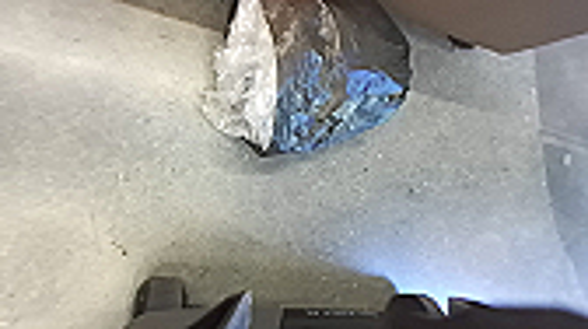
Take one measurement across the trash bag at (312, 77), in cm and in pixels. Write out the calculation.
Actual size ≈ 33.9 cm
Endpoints: (218, 77), (407, 77)
Size in the image = 407 − 218 = 189 px
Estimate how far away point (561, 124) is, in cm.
119.0
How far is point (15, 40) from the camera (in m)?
0.510
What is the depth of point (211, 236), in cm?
62.5
